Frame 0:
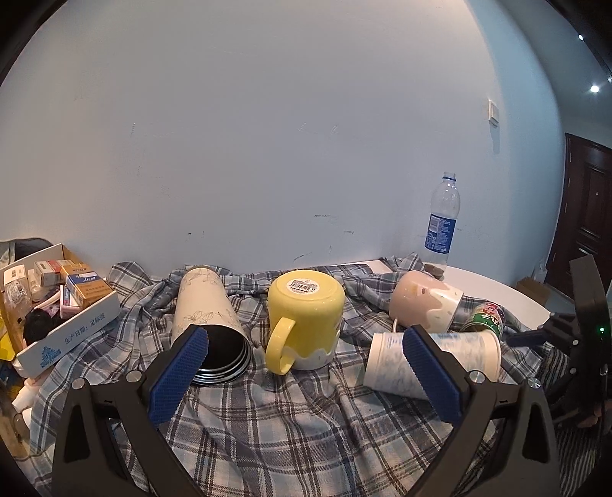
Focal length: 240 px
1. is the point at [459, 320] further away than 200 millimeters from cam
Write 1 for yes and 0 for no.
1
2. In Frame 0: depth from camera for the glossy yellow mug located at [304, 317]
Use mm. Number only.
218
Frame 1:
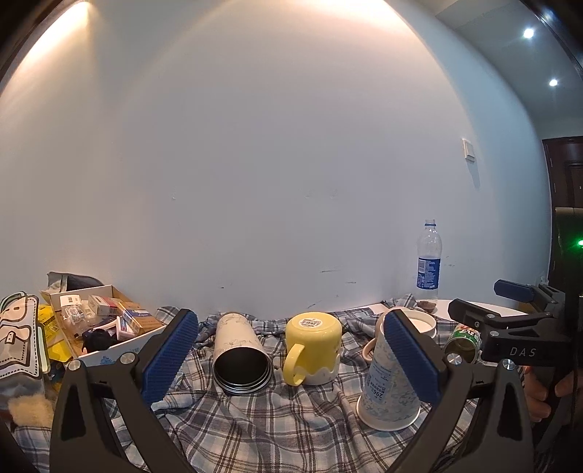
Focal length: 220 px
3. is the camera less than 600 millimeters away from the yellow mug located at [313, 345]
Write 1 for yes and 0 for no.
1
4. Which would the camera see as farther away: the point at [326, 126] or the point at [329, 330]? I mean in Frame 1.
point at [326, 126]
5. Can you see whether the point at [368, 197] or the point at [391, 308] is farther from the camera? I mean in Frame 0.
point at [368, 197]
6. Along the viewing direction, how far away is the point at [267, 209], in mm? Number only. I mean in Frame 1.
496
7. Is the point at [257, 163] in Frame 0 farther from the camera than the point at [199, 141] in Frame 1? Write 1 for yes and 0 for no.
0
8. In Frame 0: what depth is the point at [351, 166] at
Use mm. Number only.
446
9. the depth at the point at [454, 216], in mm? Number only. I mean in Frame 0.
420
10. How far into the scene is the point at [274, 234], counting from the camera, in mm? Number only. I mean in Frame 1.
506
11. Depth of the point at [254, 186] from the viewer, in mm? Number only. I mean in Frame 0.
395
